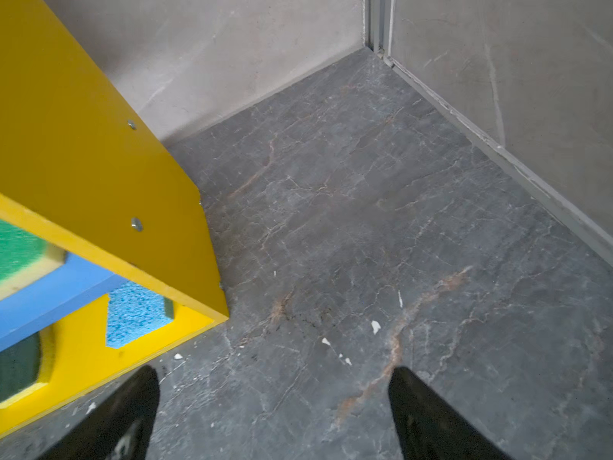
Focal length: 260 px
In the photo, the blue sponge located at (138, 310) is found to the left of the gripper.
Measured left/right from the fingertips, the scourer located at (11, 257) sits 7.0 inches to the left.
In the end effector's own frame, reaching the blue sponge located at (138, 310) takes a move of 5.9 inches to the left, 4.7 inches down and 6.4 inches forward.
